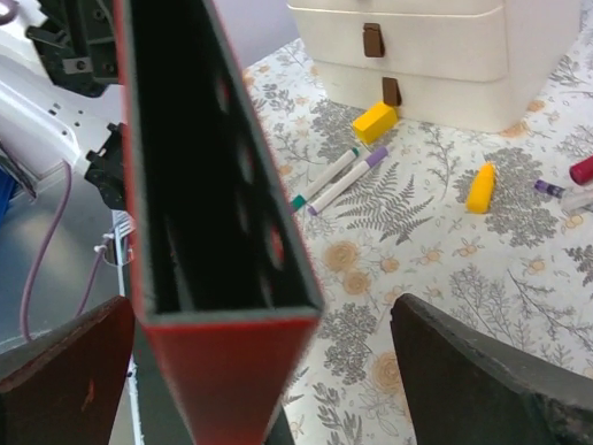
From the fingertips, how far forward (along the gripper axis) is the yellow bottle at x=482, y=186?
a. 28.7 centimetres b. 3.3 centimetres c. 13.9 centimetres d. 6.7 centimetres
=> a. 28.7 centimetres
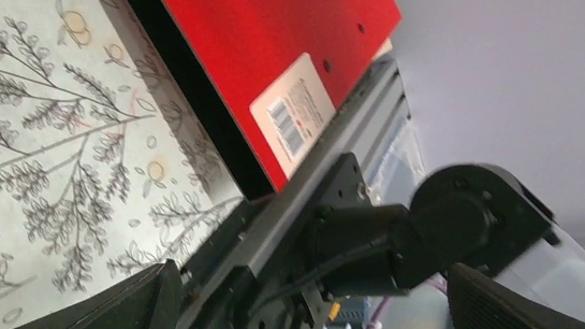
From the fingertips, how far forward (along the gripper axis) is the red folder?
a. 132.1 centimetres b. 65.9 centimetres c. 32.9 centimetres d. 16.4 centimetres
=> d. 16.4 centimetres
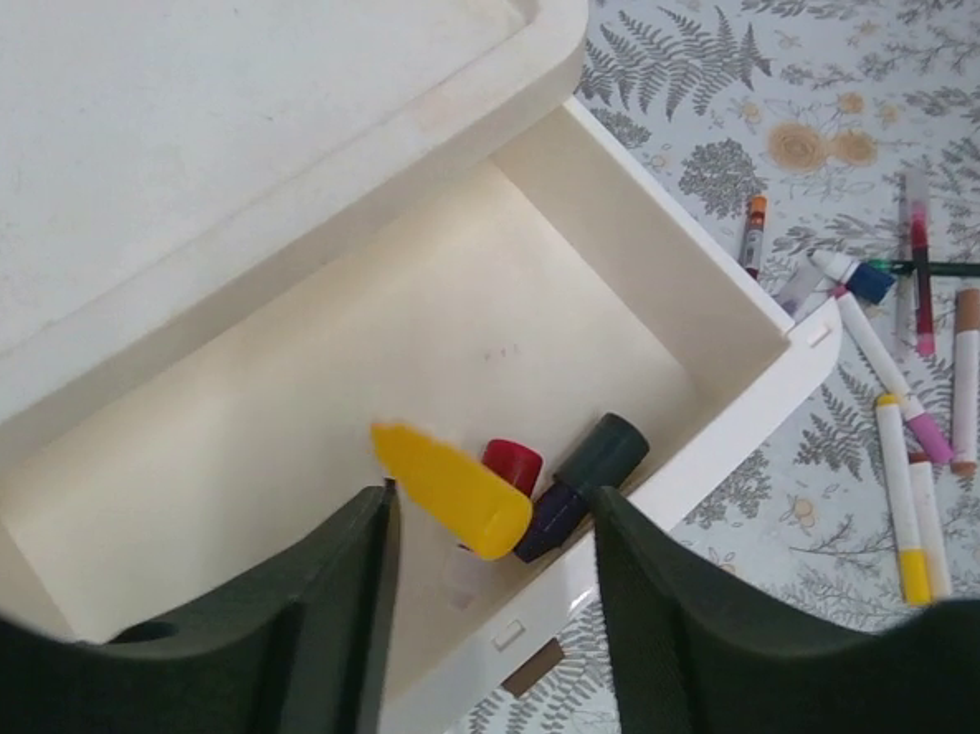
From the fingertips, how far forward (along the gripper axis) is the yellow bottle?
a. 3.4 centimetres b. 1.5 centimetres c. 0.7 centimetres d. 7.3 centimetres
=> a. 3.4 centimetres
